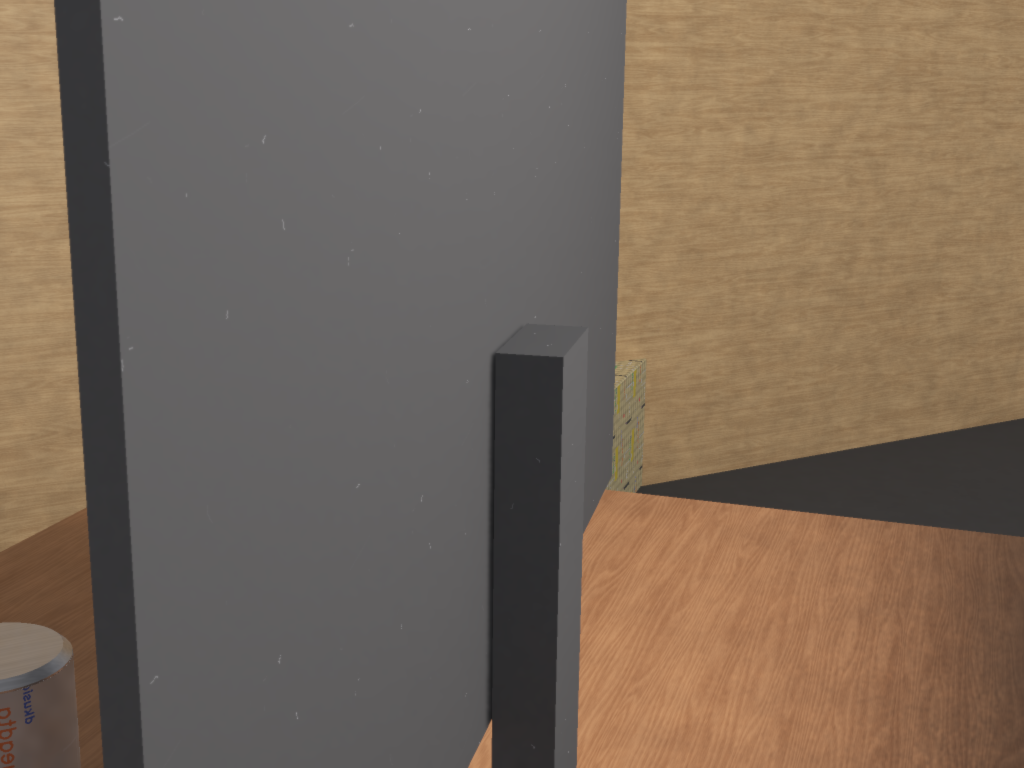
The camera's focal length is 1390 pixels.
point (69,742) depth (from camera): 65.4 centimetres
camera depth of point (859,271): 408.7 centimetres
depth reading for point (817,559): 108.1 centimetres
